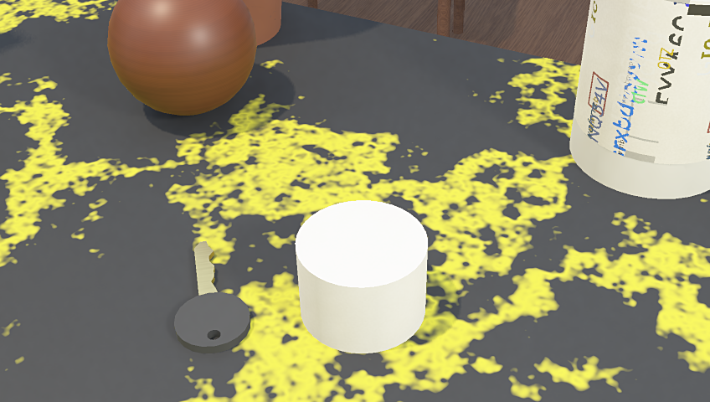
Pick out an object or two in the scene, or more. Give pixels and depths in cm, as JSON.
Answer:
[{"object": "key", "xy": [211, 312], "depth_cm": 28.0}]

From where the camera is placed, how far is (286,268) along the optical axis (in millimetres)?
299

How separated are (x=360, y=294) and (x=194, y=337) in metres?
0.053

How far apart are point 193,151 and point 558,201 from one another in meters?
0.136

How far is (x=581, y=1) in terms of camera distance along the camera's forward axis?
2.497 metres

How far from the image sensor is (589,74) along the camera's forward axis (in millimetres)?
318

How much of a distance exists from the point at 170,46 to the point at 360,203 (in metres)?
0.101

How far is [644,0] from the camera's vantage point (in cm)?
28.4

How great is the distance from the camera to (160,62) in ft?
1.098

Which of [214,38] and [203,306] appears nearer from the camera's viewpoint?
[203,306]

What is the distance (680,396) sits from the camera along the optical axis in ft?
0.838

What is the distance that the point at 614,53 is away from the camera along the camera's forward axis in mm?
301

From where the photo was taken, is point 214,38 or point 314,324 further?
point 214,38

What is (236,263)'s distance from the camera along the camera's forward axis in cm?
30.2

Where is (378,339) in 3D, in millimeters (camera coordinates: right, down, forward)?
(7, 40, 267)

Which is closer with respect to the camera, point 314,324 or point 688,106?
point 314,324

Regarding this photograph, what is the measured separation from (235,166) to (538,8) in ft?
7.368

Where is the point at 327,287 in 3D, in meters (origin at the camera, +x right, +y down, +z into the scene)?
(-0.008, 0.024, 0.257)
